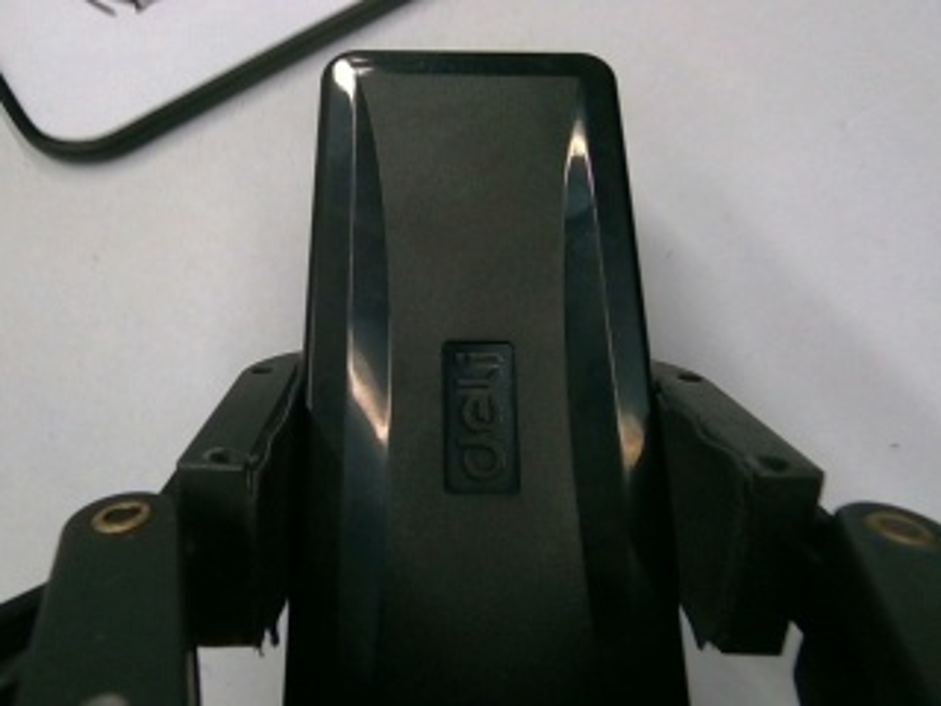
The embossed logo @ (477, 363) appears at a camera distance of 81 mm.
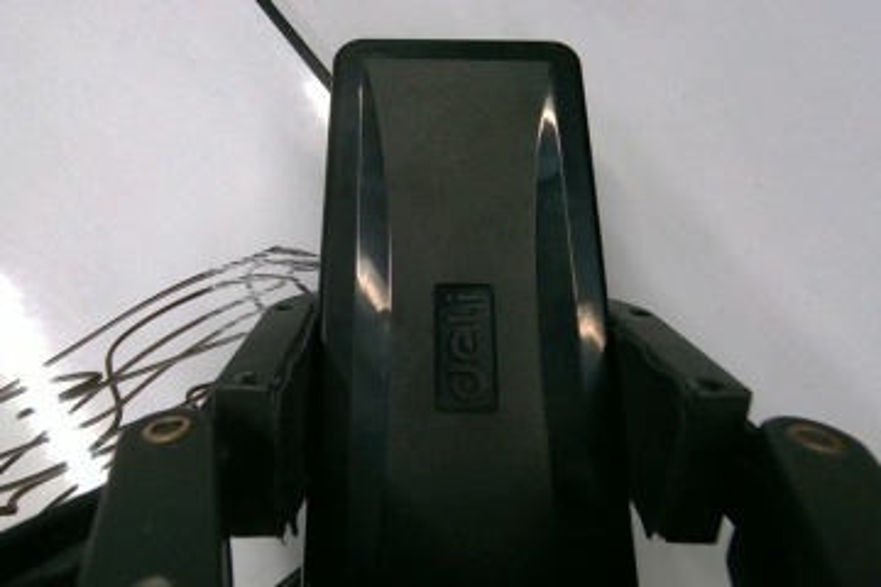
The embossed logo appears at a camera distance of 79 mm.
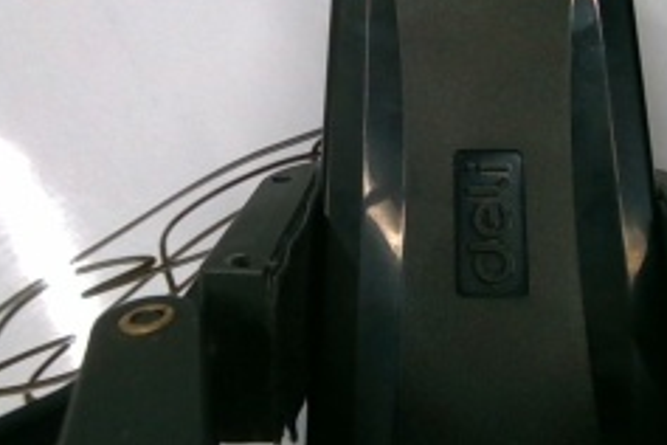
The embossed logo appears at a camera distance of 81 mm.
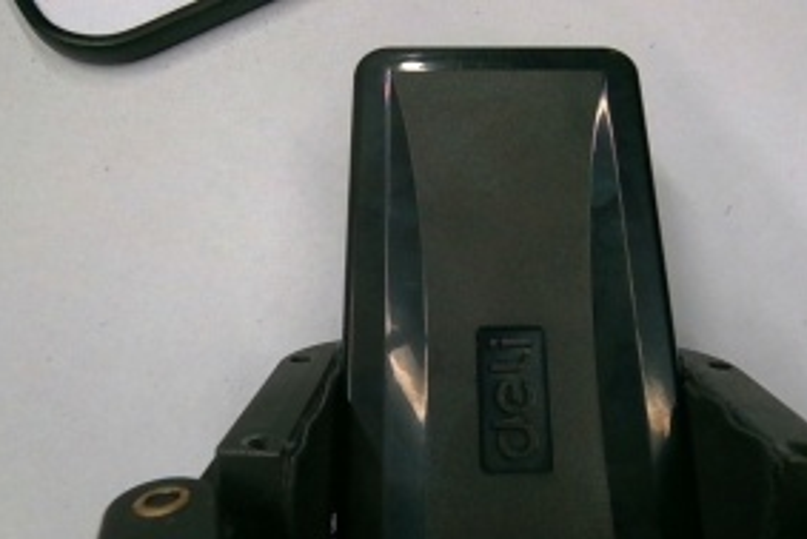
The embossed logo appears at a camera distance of 79 mm.
